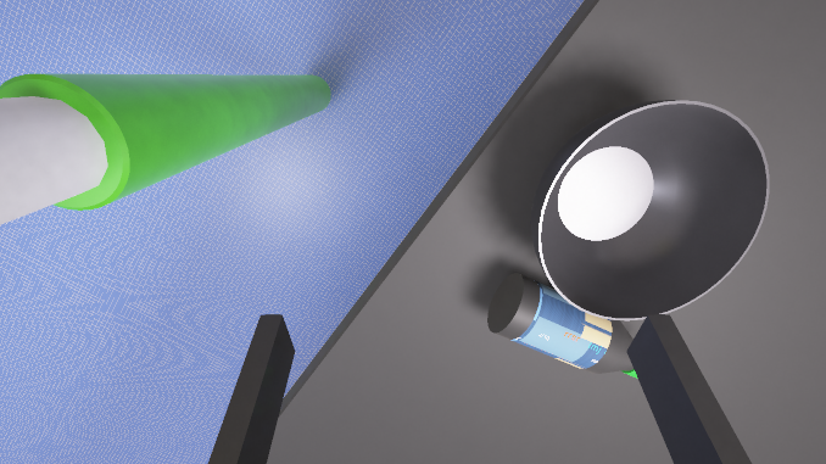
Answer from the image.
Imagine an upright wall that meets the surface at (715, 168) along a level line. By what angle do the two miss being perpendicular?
about 66 degrees

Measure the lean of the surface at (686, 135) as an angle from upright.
about 33 degrees

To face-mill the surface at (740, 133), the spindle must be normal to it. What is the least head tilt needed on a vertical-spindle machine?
about 87 degrees

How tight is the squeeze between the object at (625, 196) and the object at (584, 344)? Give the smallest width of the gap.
about 1.4 centimeters

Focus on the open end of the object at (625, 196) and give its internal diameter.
about 14.2 centimeters

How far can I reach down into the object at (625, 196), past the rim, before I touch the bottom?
about 6.7 centimeters

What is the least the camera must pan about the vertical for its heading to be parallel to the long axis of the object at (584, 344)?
about 60 degrees

